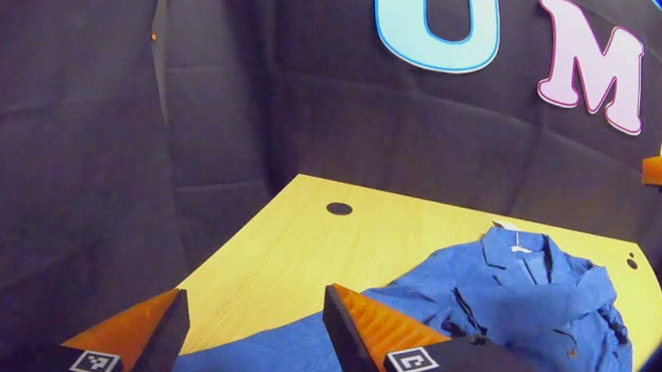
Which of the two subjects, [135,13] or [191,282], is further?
[135,13]

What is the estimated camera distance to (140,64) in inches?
23.41

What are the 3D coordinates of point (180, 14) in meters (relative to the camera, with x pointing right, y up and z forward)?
(-0.345, 0.496, 0.596)

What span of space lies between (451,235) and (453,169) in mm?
201

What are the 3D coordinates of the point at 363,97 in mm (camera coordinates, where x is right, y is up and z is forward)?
(82, 226, 678)

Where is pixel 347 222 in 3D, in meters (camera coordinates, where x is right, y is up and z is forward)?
(0.034, -0.081, 0.602)

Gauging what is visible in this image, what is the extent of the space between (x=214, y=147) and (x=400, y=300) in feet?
2.102

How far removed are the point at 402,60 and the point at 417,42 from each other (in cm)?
5.9

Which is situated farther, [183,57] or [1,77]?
[183,57]

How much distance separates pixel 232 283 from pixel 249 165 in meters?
0.502

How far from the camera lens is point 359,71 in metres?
0.649

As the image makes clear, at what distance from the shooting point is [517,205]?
0.707 metres

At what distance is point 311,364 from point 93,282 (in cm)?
62.5

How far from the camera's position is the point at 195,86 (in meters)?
0.693

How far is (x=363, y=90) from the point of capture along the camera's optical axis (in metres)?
0.670

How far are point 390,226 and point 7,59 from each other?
848 millimetres

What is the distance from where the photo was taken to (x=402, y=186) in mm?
771

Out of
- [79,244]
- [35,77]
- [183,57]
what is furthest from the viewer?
[183,57]

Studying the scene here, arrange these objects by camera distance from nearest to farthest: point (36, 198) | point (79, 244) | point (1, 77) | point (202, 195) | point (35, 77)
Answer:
point (1, 77) → point (35, 77) → point (36, 198) → point (79, 244) → point (202, 195)

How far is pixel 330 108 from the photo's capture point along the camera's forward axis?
713 mm

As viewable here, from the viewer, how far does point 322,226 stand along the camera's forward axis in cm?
57.7

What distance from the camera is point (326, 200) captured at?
0.684m

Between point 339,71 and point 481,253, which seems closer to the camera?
point 481,253
